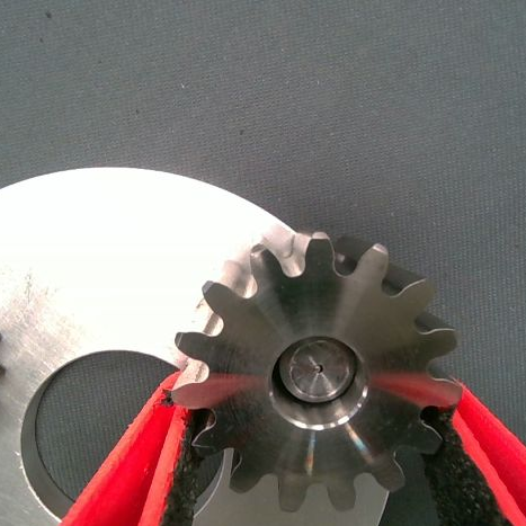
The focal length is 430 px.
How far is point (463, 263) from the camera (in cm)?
11.4
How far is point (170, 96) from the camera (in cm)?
10.5
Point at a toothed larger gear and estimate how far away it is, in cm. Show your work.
Position in the image: (317, 385)
Edge pixels: (207, 425), (433, 317)
Apparent size = √((433 − 207)² + (425 − 317)²) = 250 px
Actual size ≈ 4.3 cm
Distance from the camera = focal length × actual size ÷ apparent size = 430 × 4.3 ÷ 250 = 7.4 cm
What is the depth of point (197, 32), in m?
0.104
